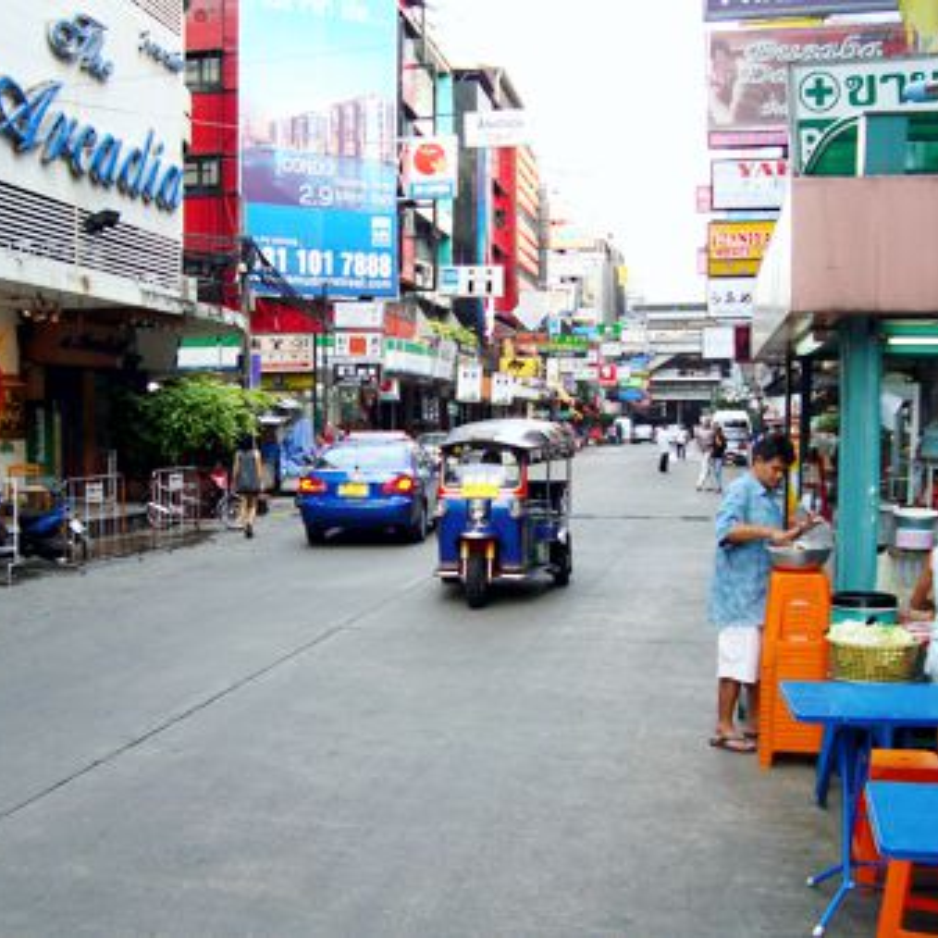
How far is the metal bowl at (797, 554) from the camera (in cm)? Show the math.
Endpoints: (770, 556), (830, 556)
Physical size ≈ 34.8 cm
Size in the image = 830 - 770 = 60 px
Focal length ≈ 1240 px
Distance from the camera = focal length * physical size / size in the image = 1240 * 34.8 / 60 = 719.2 cm
